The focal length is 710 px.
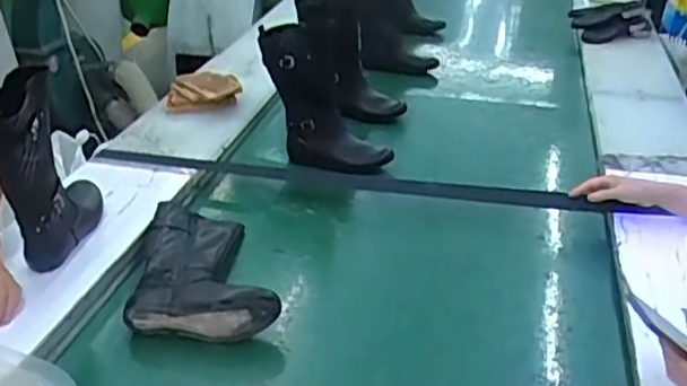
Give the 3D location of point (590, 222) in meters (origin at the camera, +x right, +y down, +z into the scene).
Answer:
(0.496, 0.060, 1.435)

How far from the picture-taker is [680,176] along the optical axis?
1500 mm

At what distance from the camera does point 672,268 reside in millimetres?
1229

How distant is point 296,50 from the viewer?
160.9 centimetres

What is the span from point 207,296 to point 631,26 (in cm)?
161.1

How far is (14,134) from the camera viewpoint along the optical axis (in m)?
1.07

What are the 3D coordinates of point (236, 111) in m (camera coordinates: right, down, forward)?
(-0.281, -0.216, 1.881)

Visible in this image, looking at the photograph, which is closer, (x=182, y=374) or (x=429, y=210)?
(x=182, y=374)

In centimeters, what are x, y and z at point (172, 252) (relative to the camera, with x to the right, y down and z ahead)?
(-30.7, 10.7, 128.3)

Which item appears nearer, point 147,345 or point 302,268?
point 147,345

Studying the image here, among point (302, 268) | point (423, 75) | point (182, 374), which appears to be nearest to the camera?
point (182, 374)

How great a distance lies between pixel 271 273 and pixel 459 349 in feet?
1.26

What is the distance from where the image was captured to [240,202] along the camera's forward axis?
1.60 m

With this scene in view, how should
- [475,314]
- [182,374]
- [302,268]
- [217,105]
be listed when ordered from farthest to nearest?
[217,105] → [302,268] → [475,314] → [182,374]

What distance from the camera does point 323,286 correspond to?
1.28m

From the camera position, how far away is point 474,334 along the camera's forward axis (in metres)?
1.16

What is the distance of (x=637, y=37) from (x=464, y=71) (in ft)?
2.13

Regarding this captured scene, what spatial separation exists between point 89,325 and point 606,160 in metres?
1.11

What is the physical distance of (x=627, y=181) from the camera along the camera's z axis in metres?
1.36

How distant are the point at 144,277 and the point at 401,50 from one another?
4.724 ft

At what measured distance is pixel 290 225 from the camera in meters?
1.51

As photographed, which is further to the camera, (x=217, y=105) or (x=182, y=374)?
(x=217, y=105)

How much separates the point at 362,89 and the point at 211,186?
54.0 cm
